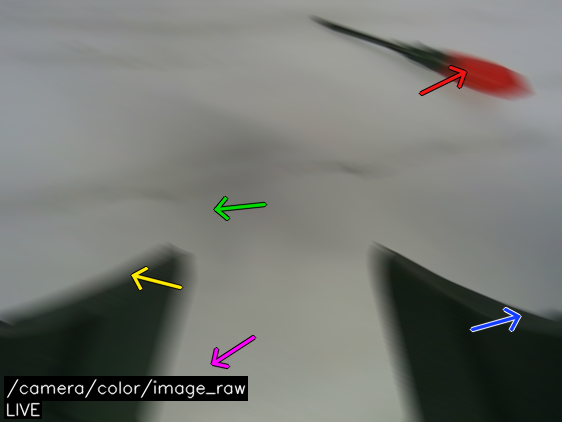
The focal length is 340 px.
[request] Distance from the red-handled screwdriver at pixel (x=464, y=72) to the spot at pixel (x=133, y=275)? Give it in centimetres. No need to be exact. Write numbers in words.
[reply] twenty-nine centimetres
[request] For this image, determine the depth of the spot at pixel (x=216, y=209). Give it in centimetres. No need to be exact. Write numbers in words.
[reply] twenty-three centimetres
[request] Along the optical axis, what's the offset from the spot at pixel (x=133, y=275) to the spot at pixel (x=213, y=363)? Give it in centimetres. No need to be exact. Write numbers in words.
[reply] eleven centimetres
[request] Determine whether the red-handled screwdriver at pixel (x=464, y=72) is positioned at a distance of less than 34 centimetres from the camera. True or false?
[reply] true
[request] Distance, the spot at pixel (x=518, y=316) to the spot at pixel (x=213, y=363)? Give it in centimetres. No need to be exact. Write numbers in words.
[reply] nineteen centimetres
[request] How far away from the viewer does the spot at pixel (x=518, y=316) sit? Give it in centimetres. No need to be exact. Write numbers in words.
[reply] eight centimetres
